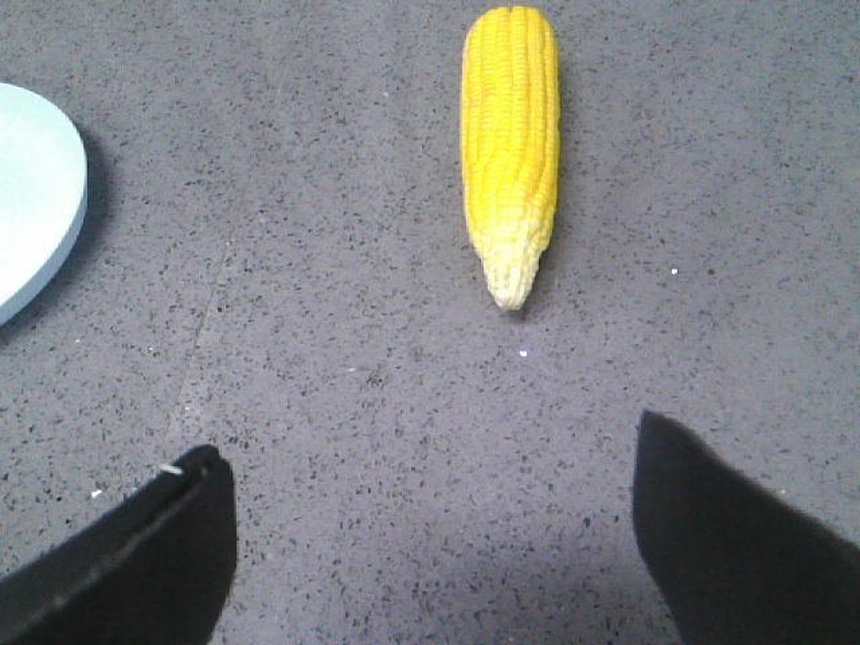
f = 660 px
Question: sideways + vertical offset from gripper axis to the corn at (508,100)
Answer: Shift it 35 mm right and 52 mm up.

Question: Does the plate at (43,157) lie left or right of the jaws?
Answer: Hmm, left.

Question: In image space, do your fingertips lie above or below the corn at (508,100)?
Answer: In the shot, the fingertips are below the corn at (508,100).

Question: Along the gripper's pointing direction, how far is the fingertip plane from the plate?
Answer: The plate is 266 mm ahead.

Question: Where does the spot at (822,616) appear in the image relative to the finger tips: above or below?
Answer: The spot at (822,616) appears below the finger tips in the image.

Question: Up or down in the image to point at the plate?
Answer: Up, in the image.

